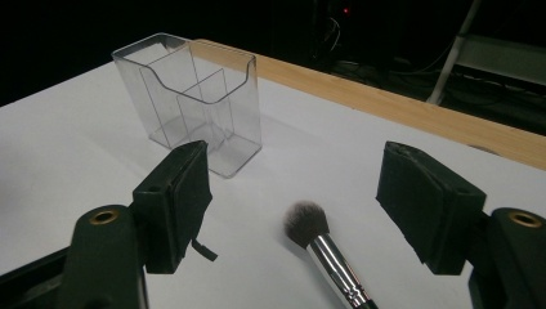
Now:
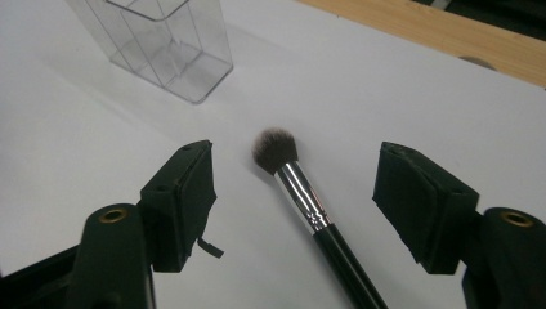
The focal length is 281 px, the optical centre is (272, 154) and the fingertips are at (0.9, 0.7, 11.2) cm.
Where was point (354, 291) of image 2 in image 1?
out of view
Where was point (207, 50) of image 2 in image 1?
[239, 133]
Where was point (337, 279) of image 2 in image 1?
out of view
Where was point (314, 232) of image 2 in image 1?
[352, 308]
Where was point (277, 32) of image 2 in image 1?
[300, 120]
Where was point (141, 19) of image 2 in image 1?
[193, 102]
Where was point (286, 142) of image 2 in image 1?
[317, 214]
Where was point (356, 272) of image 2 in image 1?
out of view
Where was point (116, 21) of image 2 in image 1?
[169, 103]
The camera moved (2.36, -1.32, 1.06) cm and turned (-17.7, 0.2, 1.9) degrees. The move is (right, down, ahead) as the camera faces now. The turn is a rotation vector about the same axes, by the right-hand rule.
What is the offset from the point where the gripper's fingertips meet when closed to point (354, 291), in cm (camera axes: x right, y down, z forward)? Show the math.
In image 1: out of view, so can't triangulate
Depth ≈ 16.0 cm
Right of the camera = (x − centre x) × depth ÷ focal length = (354 − 272) × 16.0 ÷ 281 = 4.7 cm
Down from the camera = (y − centre y) × depth ÷ focal length = (291 − 154) × 16.0 ÷ 281 = 7.8 cm
From the fingertips = (right, down, depth) − fingertips = (4.7, 7.8, 16.0) − (0.9, 0.7, 11.2) = (3.8, 7.1, 4.8) cm
Between the fingers? no
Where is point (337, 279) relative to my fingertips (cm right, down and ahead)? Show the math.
In image 1: out of view, so can't triangulate
Depth ≈ 16.9 cm
Right of the camera = (x − centre x) × depth ÷ focal length = (337 − 272) × 16.9 ÷ 281 = 3.9 cm
Down from the camera = (y − centre y) × depth ÷ focal length = (279 − 154) × 16.9 ÷ 281 = 7.5 cm
From the fingertips = (right, down, depth) − fingertips = (3.9, 7.5, 16.9) − (0.9, 0.7, 11.2) = (3.0, 6.8, 5.7) cm
Between the fingers? no
